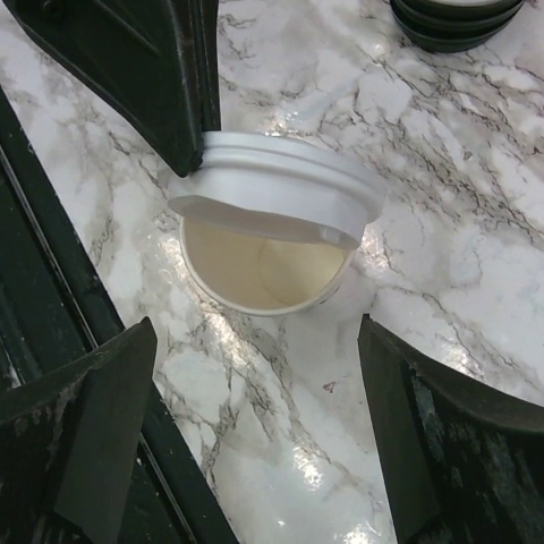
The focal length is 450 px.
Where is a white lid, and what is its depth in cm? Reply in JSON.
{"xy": [262, 186], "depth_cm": 13.8}
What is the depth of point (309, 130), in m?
0.332
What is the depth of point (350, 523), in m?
0.283
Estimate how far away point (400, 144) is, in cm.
31.5
